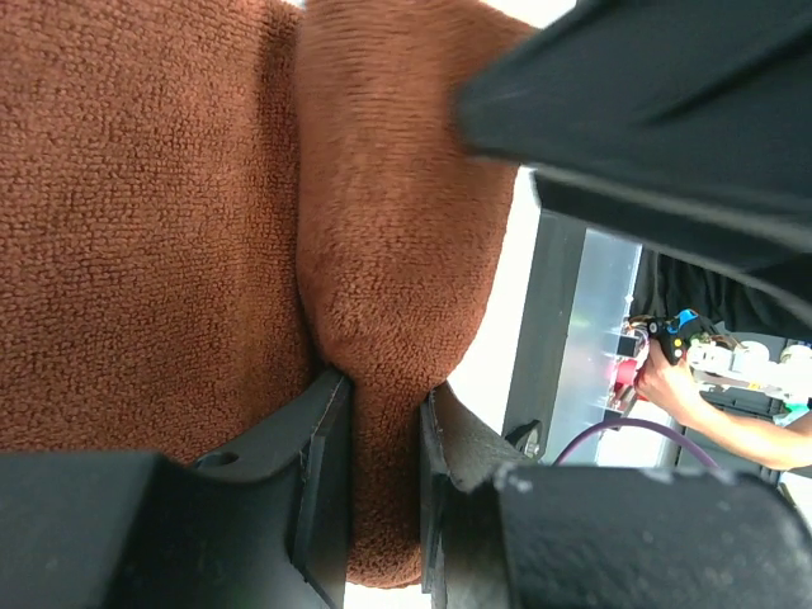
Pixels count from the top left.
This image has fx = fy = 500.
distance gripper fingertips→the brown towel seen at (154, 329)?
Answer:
It's 2.6 inches.
